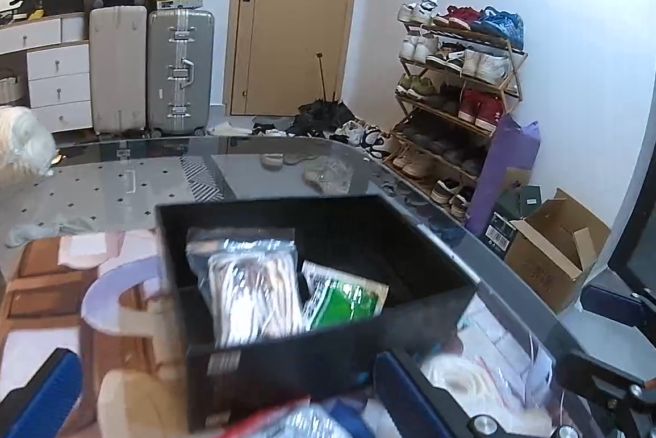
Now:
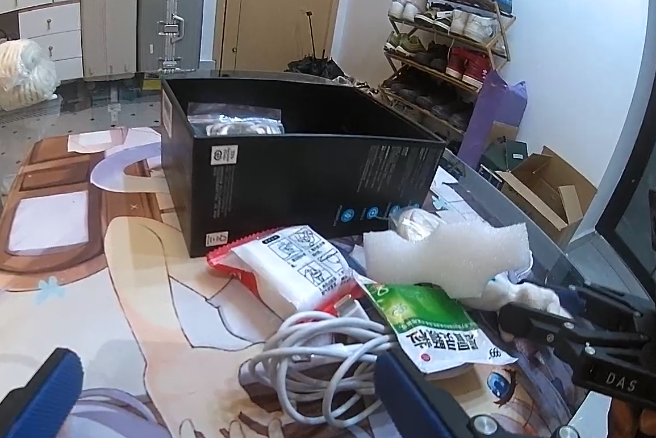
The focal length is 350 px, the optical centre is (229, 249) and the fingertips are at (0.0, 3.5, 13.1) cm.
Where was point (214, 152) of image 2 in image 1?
[212, 362]
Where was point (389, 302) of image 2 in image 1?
out of view
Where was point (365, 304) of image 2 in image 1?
out of view
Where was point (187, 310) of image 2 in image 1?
out of view
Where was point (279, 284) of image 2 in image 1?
out of view
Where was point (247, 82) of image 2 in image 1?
[256, 204]
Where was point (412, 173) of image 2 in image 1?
[436, 325]
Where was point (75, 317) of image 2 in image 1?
out of view
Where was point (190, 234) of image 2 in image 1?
[189, 417]
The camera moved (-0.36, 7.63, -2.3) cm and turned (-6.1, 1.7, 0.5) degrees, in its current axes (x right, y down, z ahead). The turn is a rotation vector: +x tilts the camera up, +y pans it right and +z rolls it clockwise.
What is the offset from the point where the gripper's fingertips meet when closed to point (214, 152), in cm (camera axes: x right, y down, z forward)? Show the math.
Same point in image 1: (212, 362)
Lens distortion: small
With the camera's turn undone = (212, 362) rotated by (6.1, -1.7, -0.5) degrees = (203, 322)
Disparity in y = 322 - 152 = 170 px
Pixels from centre = 322 - 249 = 73 px
Depth = (focal length * move down - pixels from centre * move ahead) / disparity = (350 * 7.63 - 73 * (-2.3)) / 170 = (2670.5 - (-167.9)) / 170 = 2838.4 / 170 = 16.7 cm
Right of the camera: about -0.7 cm
Down from the camera: about -4.8 cm
From the fingertips = (right, down, depth) - fingertips = (-0.7, -4.8, 16.7) - (0.0, 3.5, 13.1) = (-0.7, -8.3, 3.6) cm
Would the fingertips close on that exact spot? no
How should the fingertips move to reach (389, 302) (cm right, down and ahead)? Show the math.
Same point in image 1: out of view, so can't triangulate
Estimated depth: about 14.8 cm
Right of the camera: about 7.4 cm
Down from the camera: about 2.4 cm
From the fingertips = (right, down, depth) - fingertips = (7.4, 2.4, 14.8) - (0.0, 3.5, 13.1) = (7.4, -1.1, 1.7) cm
Would the fingertips close on that exact spot? no
